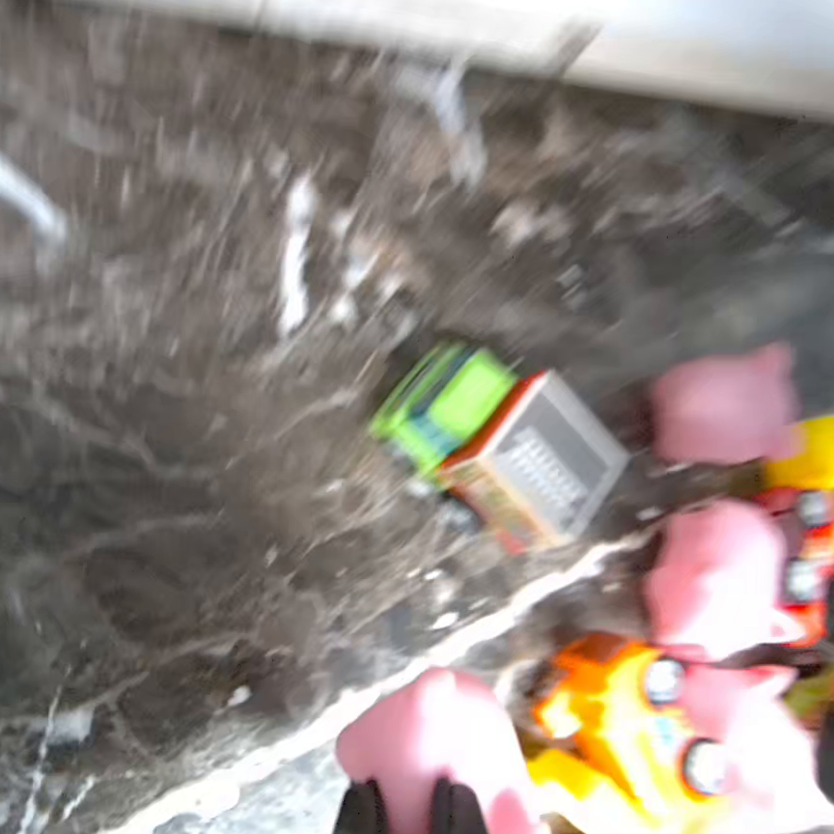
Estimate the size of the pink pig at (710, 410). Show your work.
Real size ≈ 4.5 cm
Edges: (653, 420), (796, 397)
Size in pixels = sqrt((796 - 653)^2 + (420 - 397)^2) = 145 px
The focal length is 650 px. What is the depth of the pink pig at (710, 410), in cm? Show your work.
Distance = focal length * real size / size in pixels = 650 * 4.5 / 145 = 20.2 cm
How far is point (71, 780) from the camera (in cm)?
13.6
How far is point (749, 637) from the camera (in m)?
0.179
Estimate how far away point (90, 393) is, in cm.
14.7
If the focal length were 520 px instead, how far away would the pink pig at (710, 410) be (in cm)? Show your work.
Distance = focal length * real size / size in pixels = 520 * 4.5 / 145 = 16.1 cm
